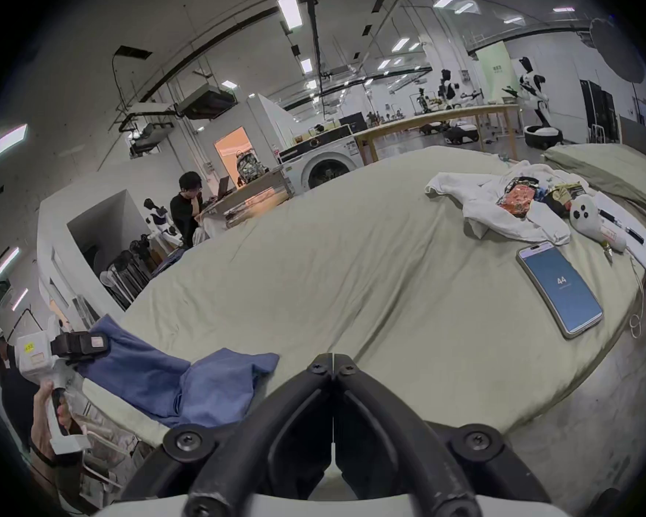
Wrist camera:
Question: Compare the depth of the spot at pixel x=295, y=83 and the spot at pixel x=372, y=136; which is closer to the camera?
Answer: The spot at pixel x=372, y=136.

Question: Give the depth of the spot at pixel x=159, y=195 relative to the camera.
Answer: Approximately 4.43 m.

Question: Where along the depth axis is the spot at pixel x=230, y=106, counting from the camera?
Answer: Approximately 4.94 m.

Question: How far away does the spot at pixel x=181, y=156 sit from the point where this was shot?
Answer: Approximately 5.00 m.

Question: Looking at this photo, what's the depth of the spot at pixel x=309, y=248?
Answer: Approximately 0.51 m.

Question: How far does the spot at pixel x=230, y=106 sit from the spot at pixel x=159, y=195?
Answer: Approximately 3.36 m.

